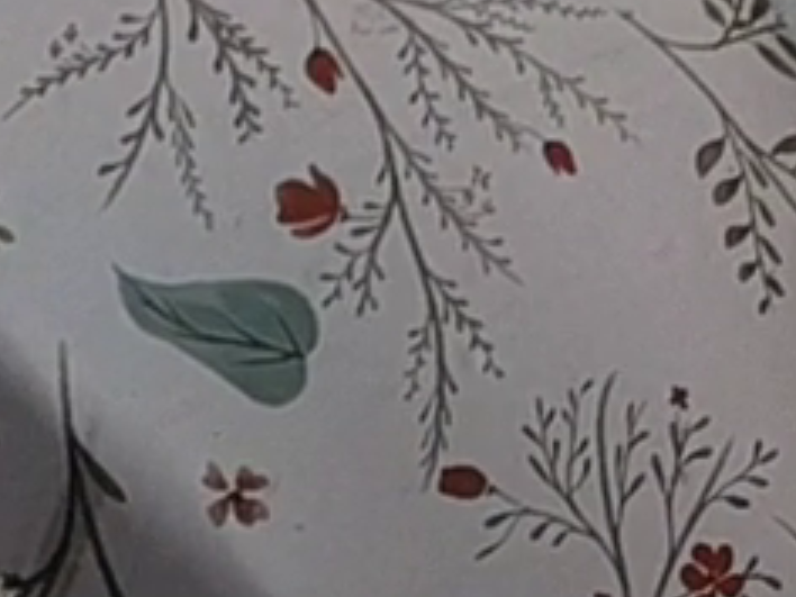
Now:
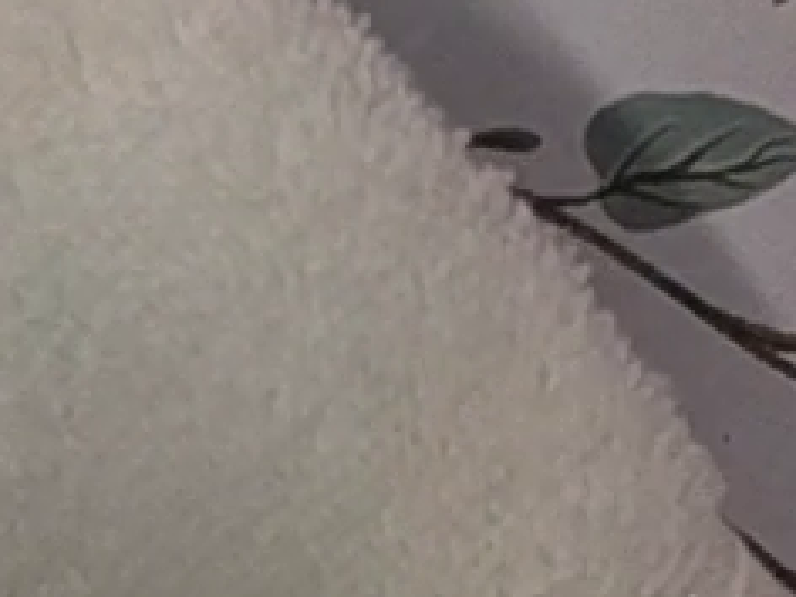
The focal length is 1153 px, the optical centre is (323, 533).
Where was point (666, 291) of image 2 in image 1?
out of view
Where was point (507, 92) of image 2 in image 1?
out of view
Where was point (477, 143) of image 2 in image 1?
out of view
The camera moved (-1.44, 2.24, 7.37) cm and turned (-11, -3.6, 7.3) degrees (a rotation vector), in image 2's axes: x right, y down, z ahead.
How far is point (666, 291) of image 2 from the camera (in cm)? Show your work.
Match in image 1: out of view, so can't triangulate
Depth ≈ 11.4 cm
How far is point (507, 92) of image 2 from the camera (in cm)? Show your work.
Match in image 1: out of view, so can't triangulate
Depth ≈ 10.8 cm
